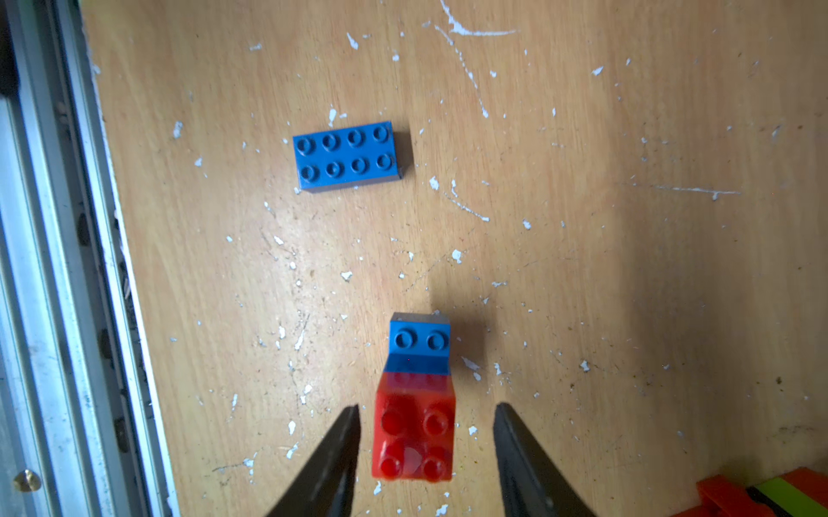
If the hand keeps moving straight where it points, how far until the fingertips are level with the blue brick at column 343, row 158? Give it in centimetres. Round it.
The blue brick at column 343, row 158 is 12 centimetres ahead.
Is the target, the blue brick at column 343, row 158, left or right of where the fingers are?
I'd say left.
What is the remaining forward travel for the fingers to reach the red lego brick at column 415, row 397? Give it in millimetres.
The red lego brick at column 415, row 397: 13 millimetres.
